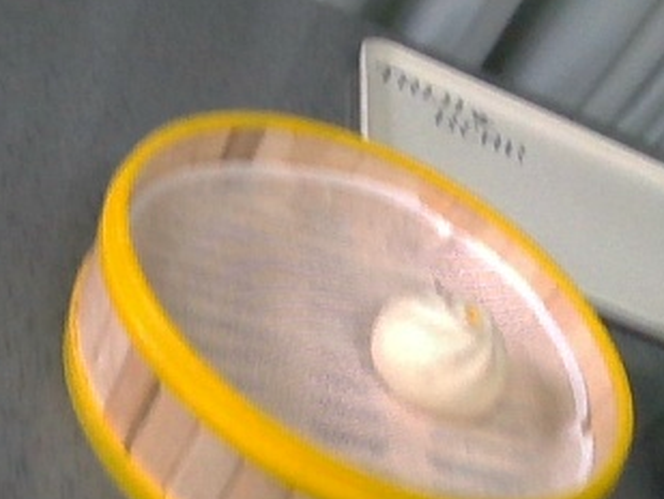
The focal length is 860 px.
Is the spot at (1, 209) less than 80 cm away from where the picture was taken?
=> yep
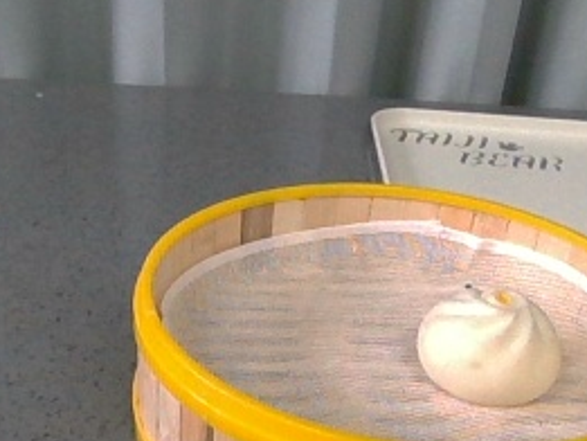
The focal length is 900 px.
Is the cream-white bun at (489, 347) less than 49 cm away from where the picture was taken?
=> yep
